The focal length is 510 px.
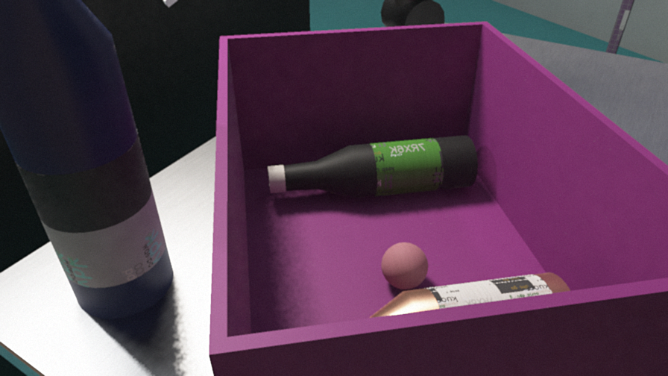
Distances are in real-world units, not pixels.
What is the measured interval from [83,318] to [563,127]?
0.453 meters

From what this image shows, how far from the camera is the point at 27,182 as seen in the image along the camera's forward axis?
370 mm

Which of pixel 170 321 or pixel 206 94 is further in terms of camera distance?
pixel 206 94

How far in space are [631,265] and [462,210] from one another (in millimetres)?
211

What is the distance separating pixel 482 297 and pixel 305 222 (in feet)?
0.740

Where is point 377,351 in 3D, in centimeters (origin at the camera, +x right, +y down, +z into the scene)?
(2.1, 7.7, 24.0)

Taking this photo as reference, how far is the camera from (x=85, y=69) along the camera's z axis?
0.330 metres

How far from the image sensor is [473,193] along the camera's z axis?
1.945 feet

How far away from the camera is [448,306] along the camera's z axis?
14.76 inches

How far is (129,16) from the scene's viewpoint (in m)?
0.833

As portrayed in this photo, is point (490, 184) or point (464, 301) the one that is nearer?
point (464, 301)

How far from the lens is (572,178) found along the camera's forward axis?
1.420ft

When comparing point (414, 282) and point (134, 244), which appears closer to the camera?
point (134, 244)

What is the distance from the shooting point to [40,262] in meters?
0.505

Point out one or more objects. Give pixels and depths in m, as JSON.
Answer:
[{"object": "ball", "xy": [404, 265], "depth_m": 0.447}, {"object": "bottle", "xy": [384, 168], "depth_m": 0.550}]

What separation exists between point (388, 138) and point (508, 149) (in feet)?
0.511

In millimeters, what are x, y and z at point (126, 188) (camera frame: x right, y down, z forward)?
(-160, 0, 390)

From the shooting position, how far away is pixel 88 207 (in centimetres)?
37.7
